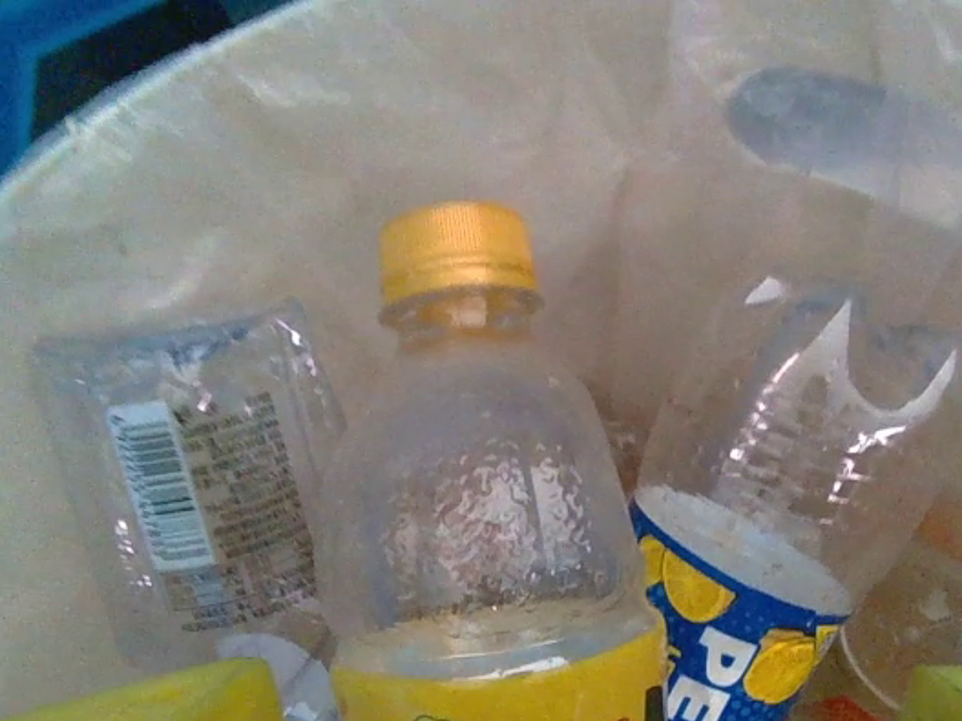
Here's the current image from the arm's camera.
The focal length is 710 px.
If the photo were flipped upside down, which of the blue-labelled bottle at [760, 621] or the bag liner at [360, 146] would end up nearer the bottom edge? Answer: the bag liner
If the blue-labelled bottle at [760, 621] and the yellow-labelled bottle at [488, 548] got mixed up and traded places, where would the yellow-labelled bottle at [488, 548] sit relative to the blue-labelled bottle at [760, 621] afterward, left or right? Answer: right
In a y-up frame laid over the photo, is the y component of the offset vector from the blue-labelled bottle at [760, 621] toward the bag liner at [360, 146] positive or negative? Answer: positive
If you numbered the blue-labelled bottle at [760, 621] and the yellow-labelled bottle at [488, 548] from right to left, which would get number 1: the blue-labelled bottle at [760, 621] or the yellow-labelled bottle at [488, 548]? Answer: the blue-labelled bottle
